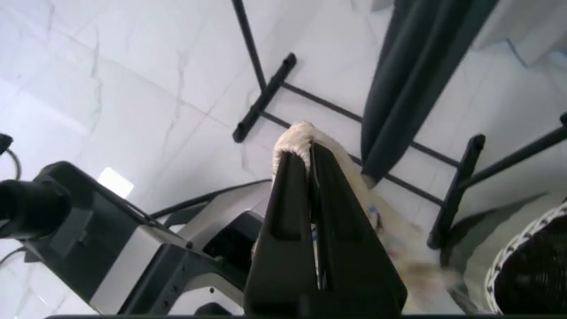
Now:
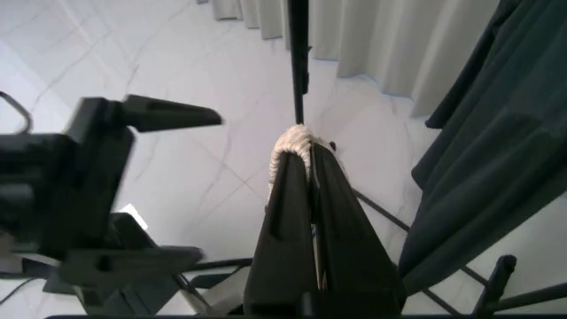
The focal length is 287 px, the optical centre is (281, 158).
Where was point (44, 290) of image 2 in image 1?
[26, 260]
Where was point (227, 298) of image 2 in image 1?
[205, 227]
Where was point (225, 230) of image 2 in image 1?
[197, 167]
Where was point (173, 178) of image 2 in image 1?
[129, 125]
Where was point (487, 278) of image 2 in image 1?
[458, 160]
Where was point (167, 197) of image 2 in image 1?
[129, 145]
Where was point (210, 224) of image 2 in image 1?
[180, 164]
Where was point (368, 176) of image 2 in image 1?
[335, 83]
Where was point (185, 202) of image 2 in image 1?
[149, 147]
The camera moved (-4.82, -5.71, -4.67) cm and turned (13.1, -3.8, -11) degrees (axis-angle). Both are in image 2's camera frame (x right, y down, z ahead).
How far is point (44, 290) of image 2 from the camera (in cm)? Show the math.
In image 1: (26, 260)
Lens distortion: too large to triangulate
Depth by eye ≈ 94.0 cm
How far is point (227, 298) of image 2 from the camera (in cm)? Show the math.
In image 1: (205, 227)
Lens distortion: small
Corrected for the turn = (205, 227) rotated by (-13.1, 3.8, 11) degrees = (201, 284)
Parallax in x = 201 - 227 = -26 px
Pixels from centre = 201 - 281 = -80 px
Depth = (focal length * move right - pixels from centre * move ahead) / parallax = (287 * (-4.82) - (-80) * (-4.67)) / (-26) = (-1383.34 - 373.6) / (-26) = -1756.94 / (-26) = 67.6 cm
